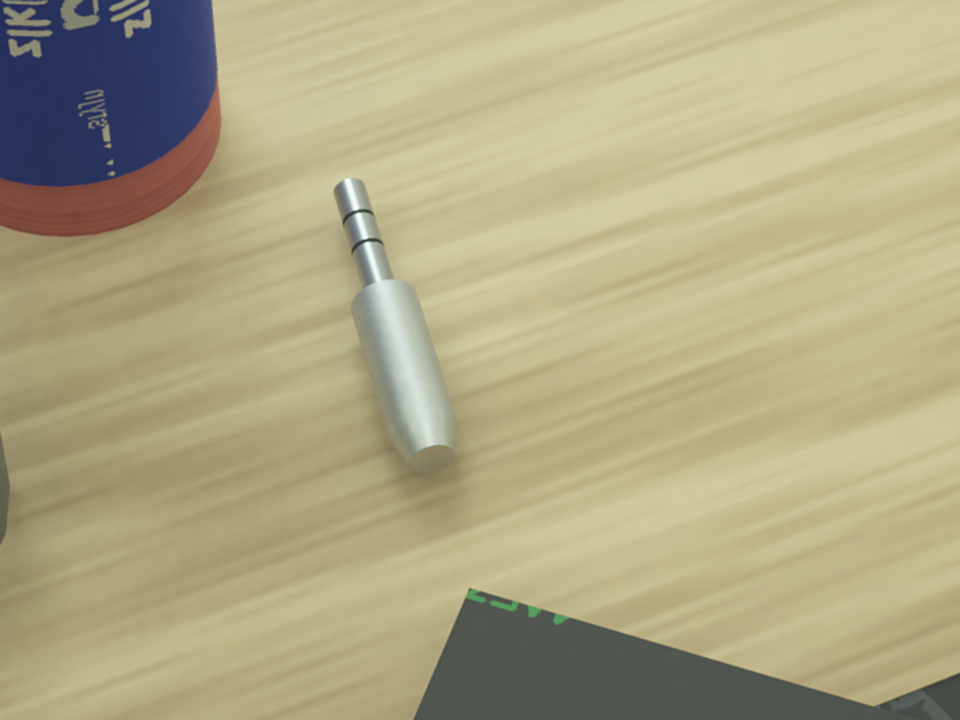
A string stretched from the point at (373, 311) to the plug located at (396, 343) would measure 0.9 cm.
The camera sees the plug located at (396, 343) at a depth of 62.6 cm.
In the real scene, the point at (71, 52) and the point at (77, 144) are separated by 2.5 cm, point to point.
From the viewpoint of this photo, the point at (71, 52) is 61.8 cm away.
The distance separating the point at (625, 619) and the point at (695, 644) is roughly 1.3 cm.
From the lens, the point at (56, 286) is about 65.1 cm away.
